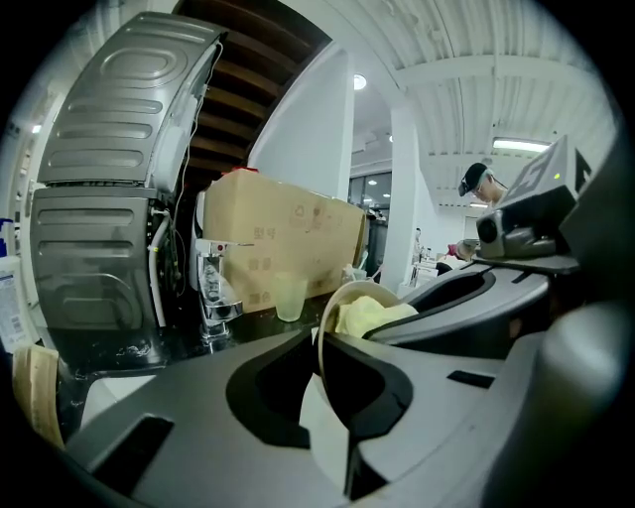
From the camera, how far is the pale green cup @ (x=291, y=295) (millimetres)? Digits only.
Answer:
307
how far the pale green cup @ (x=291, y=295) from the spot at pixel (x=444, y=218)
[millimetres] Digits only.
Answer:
5895
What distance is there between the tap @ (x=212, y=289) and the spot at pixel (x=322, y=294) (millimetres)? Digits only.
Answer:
386
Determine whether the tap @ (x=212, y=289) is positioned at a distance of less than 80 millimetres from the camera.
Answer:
nope
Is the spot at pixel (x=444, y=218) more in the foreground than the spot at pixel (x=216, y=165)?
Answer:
nope
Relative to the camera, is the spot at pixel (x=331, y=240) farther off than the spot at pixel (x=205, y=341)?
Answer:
yep
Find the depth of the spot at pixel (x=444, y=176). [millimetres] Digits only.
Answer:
2590
